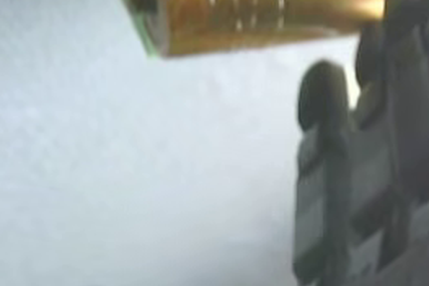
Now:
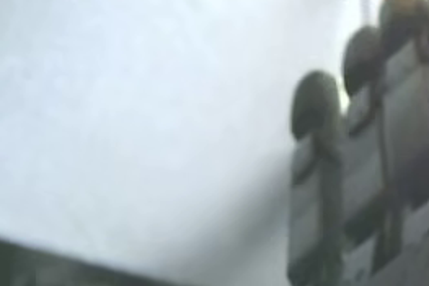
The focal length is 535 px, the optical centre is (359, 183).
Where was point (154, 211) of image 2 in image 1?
[116, 281]
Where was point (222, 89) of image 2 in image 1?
[216, 168]
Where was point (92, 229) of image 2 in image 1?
out of view
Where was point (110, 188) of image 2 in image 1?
[81, 251]
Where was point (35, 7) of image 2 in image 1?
[71, 66]
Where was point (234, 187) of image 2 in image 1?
[200, 266]
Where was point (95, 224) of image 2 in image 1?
out of view
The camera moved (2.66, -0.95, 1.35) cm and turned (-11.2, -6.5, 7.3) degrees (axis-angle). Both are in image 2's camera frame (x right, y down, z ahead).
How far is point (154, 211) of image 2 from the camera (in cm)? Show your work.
In image 1: (116, 281)
Lens distortion: small
Corrected for the turn = (116, 281) rotated by (11.2, 6.5, -7.3) degrees = (197, 198)
Disparity in x = 197 - 154 = 43 px
Pixels from centre = 197 - 359 = -162 px
Depth = (focal length × move right - pixels from centre × move ahead) / disparity = (535 × 2.66 - (-162) × 1.35) / 43 = (1423.1 - (-218.7)) / 43 = 1641.8 / 43 = 38.2 cm
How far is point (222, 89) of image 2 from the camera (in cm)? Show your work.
In image 1: (216, 168)
Lens distortion: small
Corrected for the turn = (216, 168) rotated by (11.2, 6.5, -7.3) degrees = (270, 78)
Disparity in x = 270 - 222 = 48 px
Pixels from centre = 270 - 359 = -89 px
Depth = (focal length × move right - pixels from centre × move ahead) / disparity = (535 × 2.66 - (-89) × 1.35) / 48 = (1423.1 - (-120.15)) / 48 = 1543.25 / 48 = 32.2 cm
